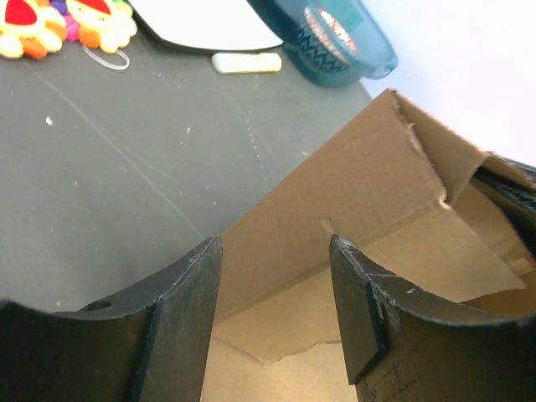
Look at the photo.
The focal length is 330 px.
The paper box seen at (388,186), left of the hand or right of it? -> Pretty sure it's right.
